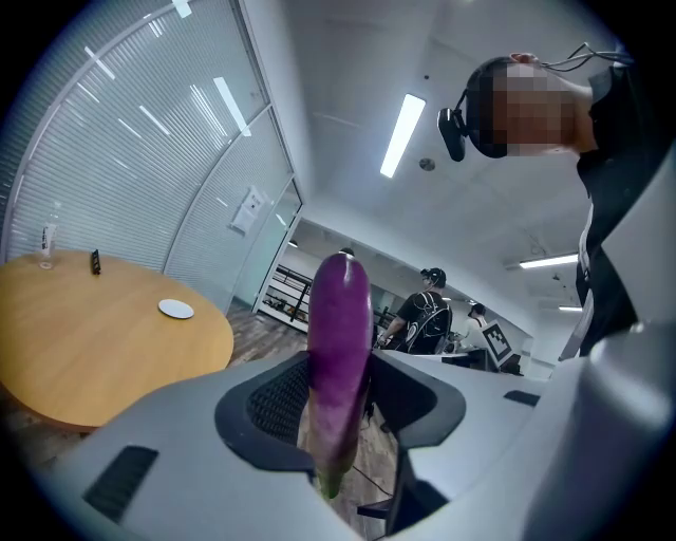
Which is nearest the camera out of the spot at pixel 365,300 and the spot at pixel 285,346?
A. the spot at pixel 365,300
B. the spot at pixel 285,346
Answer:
A
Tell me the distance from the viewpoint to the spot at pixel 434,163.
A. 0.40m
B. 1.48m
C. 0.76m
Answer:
B
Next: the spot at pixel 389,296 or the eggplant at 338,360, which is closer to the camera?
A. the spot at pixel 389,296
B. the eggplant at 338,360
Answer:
B
